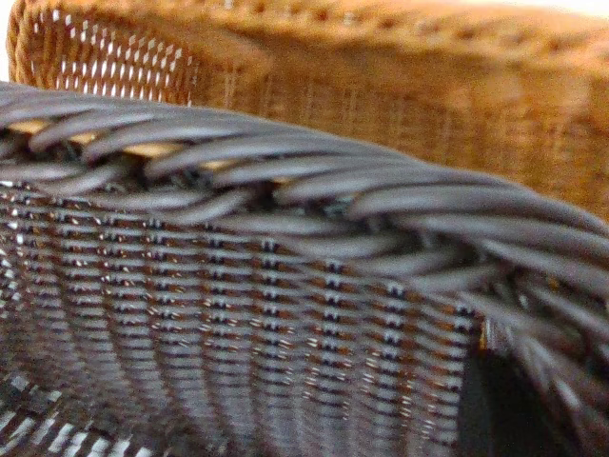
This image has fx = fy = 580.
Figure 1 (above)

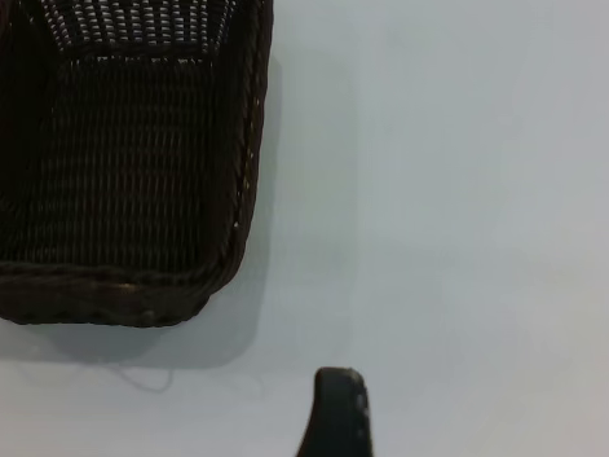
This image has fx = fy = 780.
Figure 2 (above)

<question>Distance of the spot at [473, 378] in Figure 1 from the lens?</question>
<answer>113 mm</answer>
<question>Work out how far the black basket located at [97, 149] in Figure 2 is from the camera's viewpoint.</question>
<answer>562 mm</answer>
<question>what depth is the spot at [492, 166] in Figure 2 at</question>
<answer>579 mm</answer>
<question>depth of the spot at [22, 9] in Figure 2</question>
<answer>542 mm</answer>
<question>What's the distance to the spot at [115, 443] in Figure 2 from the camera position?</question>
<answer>467 mm</answer>
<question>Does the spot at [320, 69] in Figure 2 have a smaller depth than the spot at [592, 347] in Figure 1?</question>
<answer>no</answer>
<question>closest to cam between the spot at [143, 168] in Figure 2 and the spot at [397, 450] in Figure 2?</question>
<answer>the spot at [397, 450] in Figure 2</answer>
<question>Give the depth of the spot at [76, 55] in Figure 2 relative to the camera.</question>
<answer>605 mm</answer>
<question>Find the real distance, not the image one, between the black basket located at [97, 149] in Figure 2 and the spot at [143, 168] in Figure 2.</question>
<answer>38 mm</answer>
